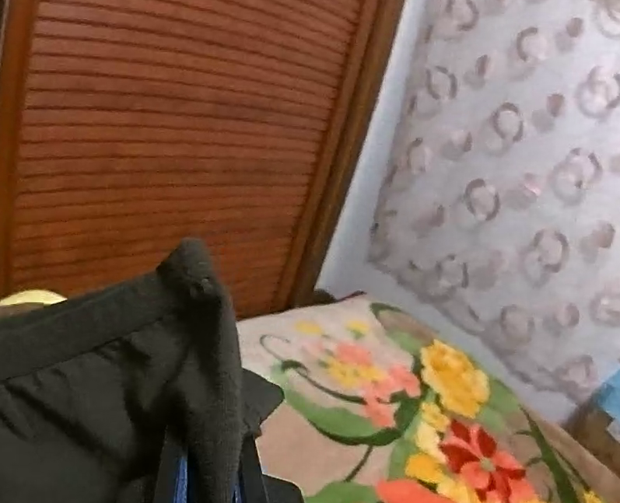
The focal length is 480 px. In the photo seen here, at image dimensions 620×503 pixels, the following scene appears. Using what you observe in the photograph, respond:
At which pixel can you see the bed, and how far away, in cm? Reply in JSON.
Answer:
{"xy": [489, 468], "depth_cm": 84.0}

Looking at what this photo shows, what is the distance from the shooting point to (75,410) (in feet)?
0.39

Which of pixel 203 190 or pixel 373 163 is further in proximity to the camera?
pixel 373 163

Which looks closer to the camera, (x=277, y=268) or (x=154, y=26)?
(x=154, y=26)

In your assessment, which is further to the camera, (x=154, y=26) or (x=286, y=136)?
(x=286, y=136)

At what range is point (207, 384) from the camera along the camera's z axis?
0.374 ft

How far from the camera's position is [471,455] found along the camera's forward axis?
2.824 feet

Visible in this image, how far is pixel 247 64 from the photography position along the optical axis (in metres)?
0.79

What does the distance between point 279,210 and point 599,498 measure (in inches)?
38.87

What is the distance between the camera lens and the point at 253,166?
91.2 cm

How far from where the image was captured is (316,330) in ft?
3.37

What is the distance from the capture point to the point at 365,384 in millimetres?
918

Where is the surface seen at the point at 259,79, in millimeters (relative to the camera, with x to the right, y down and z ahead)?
(-79, -309, 821)

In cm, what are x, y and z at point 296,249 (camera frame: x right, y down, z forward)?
(-3.1, -0.5, 113.2)

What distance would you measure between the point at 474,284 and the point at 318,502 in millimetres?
1380

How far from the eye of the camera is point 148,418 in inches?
4.74

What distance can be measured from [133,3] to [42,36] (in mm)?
139

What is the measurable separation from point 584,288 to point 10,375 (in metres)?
1.80
